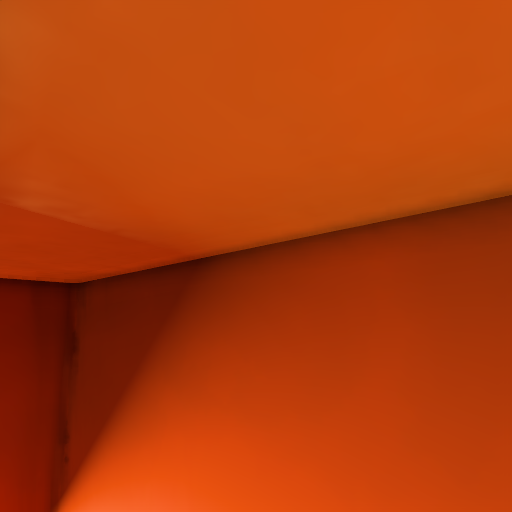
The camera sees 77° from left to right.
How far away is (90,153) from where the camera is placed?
0.206 metres

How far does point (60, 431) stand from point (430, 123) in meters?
0.977

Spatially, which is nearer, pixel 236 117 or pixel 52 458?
pixel 236 117

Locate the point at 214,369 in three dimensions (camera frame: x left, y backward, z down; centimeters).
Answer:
(6.5, -49.6, 17.7)

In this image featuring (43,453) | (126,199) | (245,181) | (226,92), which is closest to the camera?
(226,92)

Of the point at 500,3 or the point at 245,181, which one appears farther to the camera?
the point at 245,181

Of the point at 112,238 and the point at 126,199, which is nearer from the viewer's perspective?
the point at 126,199

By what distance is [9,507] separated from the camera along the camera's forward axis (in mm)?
693

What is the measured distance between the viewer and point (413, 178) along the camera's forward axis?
0.252m

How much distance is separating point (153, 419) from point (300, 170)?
1.768 ft

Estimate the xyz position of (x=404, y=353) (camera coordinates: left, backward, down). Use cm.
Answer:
(-15.3, -32.9, 10.1)

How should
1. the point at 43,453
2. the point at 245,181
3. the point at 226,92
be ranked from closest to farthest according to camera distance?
the point at 226,92 < the point at 245,181 < the point at 43,453

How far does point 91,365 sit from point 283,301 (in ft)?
1.851

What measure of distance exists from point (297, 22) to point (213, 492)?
1.827ft

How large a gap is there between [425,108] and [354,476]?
36.1 centimetres

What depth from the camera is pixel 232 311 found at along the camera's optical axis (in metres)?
0.489

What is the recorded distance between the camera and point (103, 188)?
259mm

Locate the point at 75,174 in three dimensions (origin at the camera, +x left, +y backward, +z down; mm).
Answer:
(133, -234, -60)

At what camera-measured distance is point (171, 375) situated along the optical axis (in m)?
0.560

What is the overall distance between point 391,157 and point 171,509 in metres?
0.604

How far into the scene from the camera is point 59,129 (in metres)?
0.180

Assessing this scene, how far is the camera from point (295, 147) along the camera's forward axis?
0.667 feet

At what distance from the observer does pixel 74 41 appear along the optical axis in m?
0.124
